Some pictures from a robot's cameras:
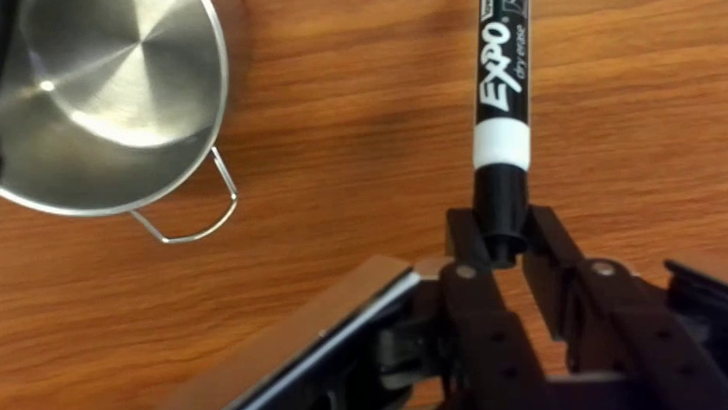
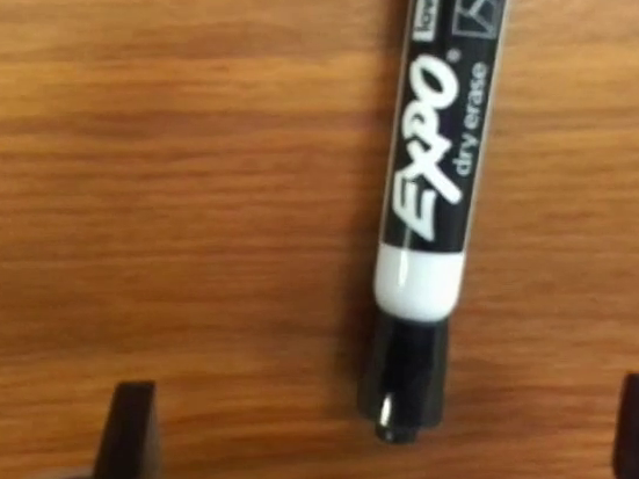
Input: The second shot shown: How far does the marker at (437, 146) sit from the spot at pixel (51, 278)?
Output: 0.09 m.
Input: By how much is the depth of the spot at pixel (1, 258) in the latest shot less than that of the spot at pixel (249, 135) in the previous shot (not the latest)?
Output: 0.08 m.
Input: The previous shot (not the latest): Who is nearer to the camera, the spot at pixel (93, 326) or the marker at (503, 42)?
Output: The marker at (503, 42).
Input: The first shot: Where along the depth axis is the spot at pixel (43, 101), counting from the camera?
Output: 0.24 m.
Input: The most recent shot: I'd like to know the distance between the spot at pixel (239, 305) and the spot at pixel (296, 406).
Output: 0.03 m.
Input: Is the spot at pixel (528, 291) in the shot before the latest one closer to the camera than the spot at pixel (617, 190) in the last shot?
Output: Yes.
